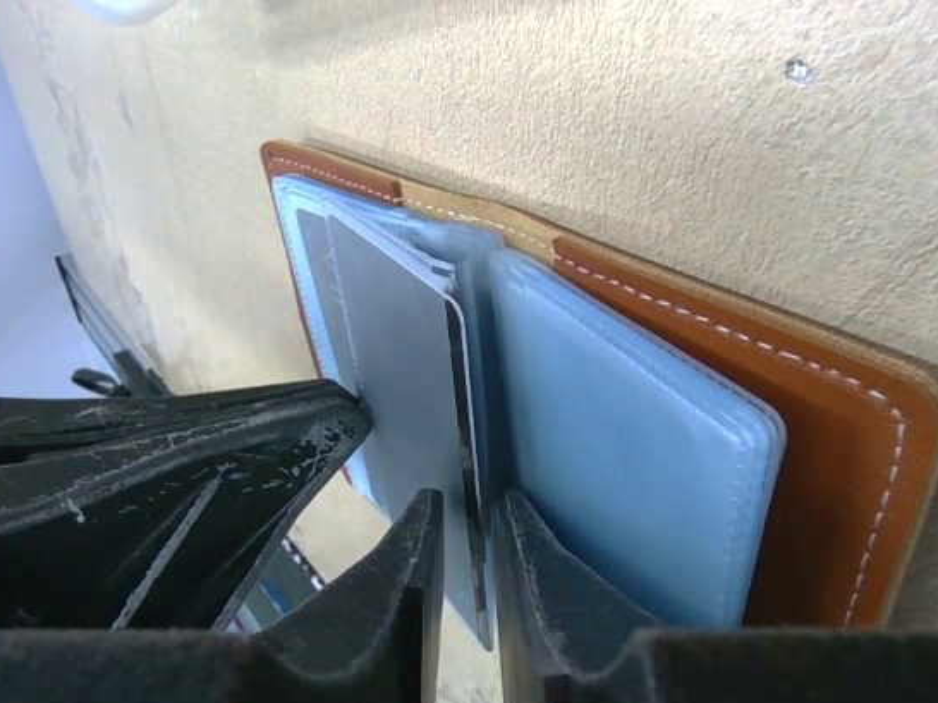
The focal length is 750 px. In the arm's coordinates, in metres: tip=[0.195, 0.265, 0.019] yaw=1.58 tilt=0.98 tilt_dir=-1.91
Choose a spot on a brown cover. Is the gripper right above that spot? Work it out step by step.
Brown cover: pixel (864, 408)
Spot straight below the gripper: (514, 479)
Offset right in the picture ≈ 0.065 m
Offset up in the picture ≈ 0.055 m
Picture right, in the arm's axes = (cos(yaw), sin(yaw)) = (cos(1.58), sin(1.58)) = (-0.009, 1.000)
Picture up, in the arm's axes = (-sin(yaw), cos(yaw)) = (-1.000, -0.009)
Move = offset right × picture right + offset up × picture up = 0.065 × (-0.009, 1.000) + 0.055 × (-1.000, -0.009) = (-0.056, 0.065) m
Target = tip + move = (0.195, 0.265) + (-0.056, 0.065) = (0.139, 0.330) m
Distance to move = √((-0.056)² + 0.065²) = 0.086 m
Lined up (within 0.02 m)? 0.086 ≥ 0.02, so no
